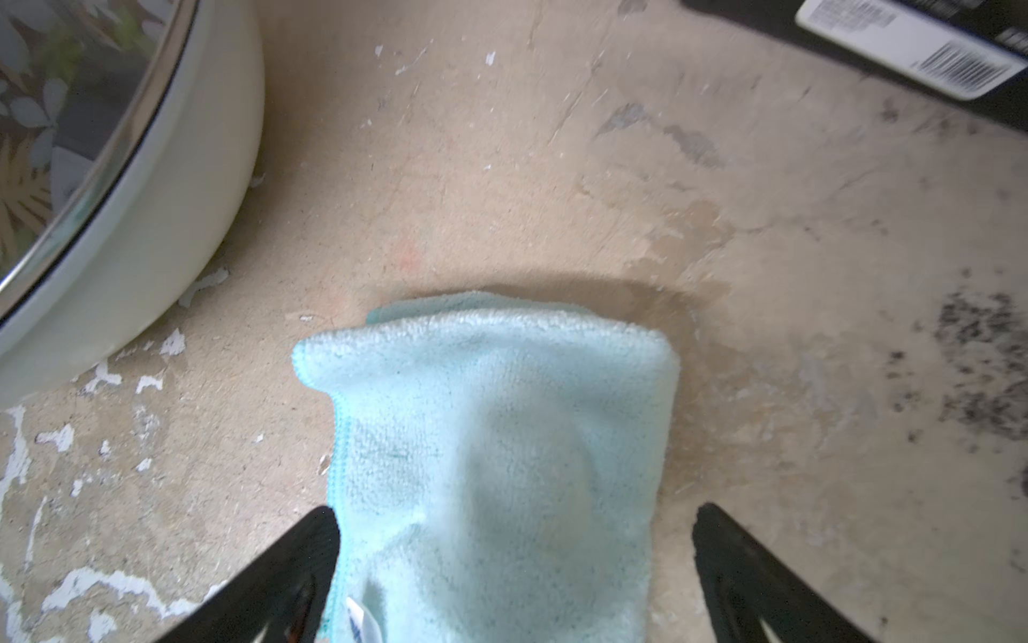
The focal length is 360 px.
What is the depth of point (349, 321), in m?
0.189
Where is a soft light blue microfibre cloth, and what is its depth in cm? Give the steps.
Pixel: (501, 403)
Edge pixels: (330, 467), (662, 467)
Size in pixels = 662 - 330 = 332 px
Actual size ≈ 13.6 cm
Depth = focal length * actual size / size in pixels = 360 * 13.6 / 332 = 14.7 cm
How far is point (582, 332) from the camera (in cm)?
12.8
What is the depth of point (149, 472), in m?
0.186
